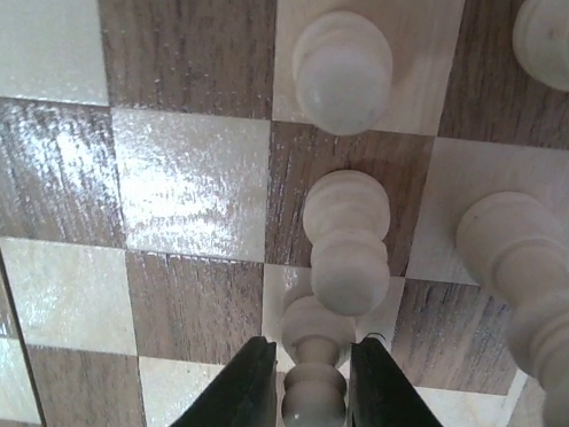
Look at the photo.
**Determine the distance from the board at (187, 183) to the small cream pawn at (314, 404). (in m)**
0.048 m

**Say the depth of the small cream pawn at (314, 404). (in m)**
0.081 m

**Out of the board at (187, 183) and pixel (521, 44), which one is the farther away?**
the board at (187, 183)

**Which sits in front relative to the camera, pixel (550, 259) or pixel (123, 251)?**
pixel (550, 259)

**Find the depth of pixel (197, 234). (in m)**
0.094 m

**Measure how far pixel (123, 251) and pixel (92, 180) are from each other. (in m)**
0.017 m

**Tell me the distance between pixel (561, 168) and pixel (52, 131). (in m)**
0.095 m

